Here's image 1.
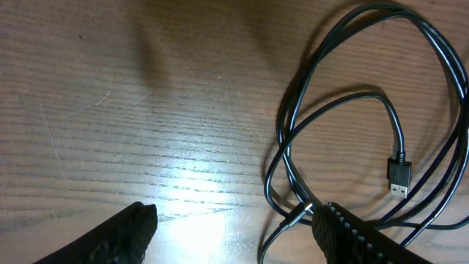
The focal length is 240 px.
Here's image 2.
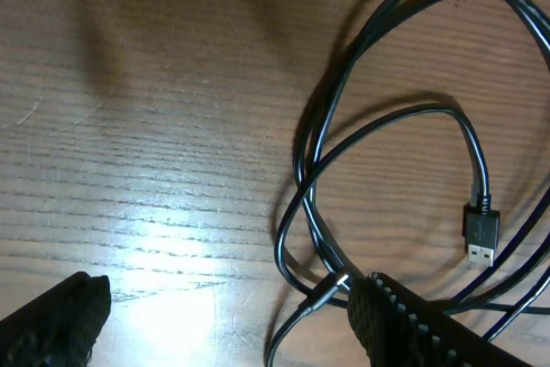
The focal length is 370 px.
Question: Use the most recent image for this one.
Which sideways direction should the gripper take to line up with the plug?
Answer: Right

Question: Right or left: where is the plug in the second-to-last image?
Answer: Right

